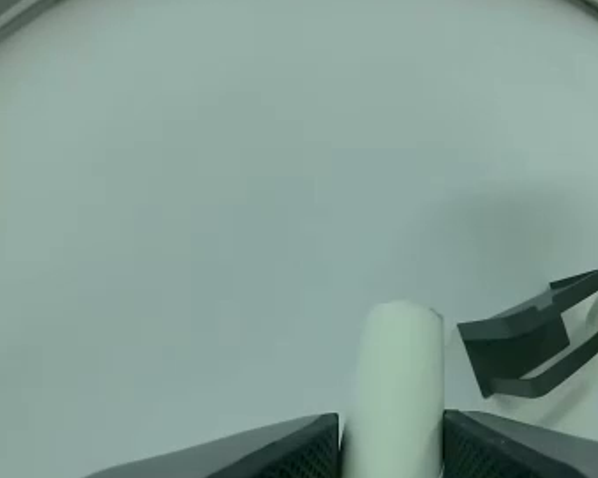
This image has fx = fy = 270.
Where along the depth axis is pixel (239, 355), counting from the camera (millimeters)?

276

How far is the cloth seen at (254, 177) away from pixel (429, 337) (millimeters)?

no cloth visible

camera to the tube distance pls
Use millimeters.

81

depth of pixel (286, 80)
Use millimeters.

413

